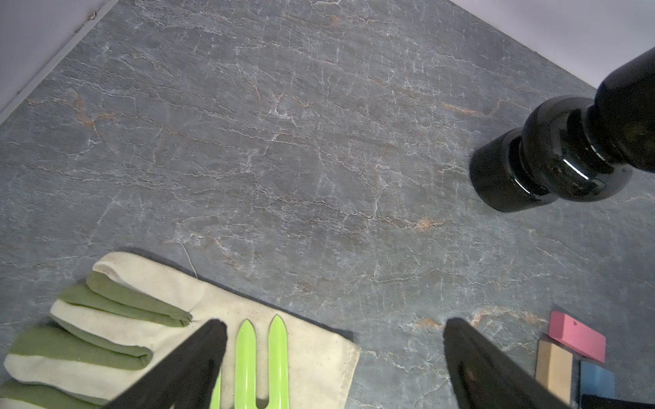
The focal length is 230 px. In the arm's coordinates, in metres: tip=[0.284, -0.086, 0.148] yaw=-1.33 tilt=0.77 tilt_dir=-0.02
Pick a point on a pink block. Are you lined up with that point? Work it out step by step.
Pink block: pixel (567, 330)
Going straight down, the gripper lands at: (296, 296)
Offset right in the image ≈ 0.302 m
Offset up in the image ≈ -0.039 m
Image right, in the arm's axes = (cos(yaw), sin(yaw)) = (cos(-1.33), sin(-1.33)) = (0.238, -0.971)
Image up, in the arm's axes = (-sin(yaw), cos(yaw)) = (0.971, 0.238)
Move = offset right × image right + offset up × image up = 0.302 × (0.238, -0.971) + (-0.039) × (0.971, 0.238) = (0.034, -0.303) m
Target = tip + move = (0.284, -0.086) + (0.034, -0.303) = (0.318, -0.389) m
Distance to move = √(0.034² + (-0.303)²) = 0.305 m
Lined up (within 0.02 m)? 0.305 ≥ 0.02, so no
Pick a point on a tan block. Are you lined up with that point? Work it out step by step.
Tan block: pixel (553, 358)
Going straight down, the gripper lands at: (296, 296)
Offset right in the image ≈ 0.274 m
Offset up in the image ≈ -0.064 m
Image right, in the arm's axes = (cos(yaw), sin(yaw)) = (cos(-1.33), sin(-1.33)) = (0.238, -0.971)
Image up, in the arm's axes = (-sin(yaw), cos(yaw)) = (0.971, 0.238)
Move = offset right × image right + offset up × image up = 0.274 × (0.238, -0.971) + (-0.064) × (0.971, 0.238) = (0.003, -0.281) m
Target = tip + move = (0.284, -0.086) + (0.003, -0.281) = (0.287, -0.367) m
Distance to move = √(0.003² + (-0.281)²) = 0.281 m
Lined up (within 0.02 m)? 0.281 ≥ 0.02, so no
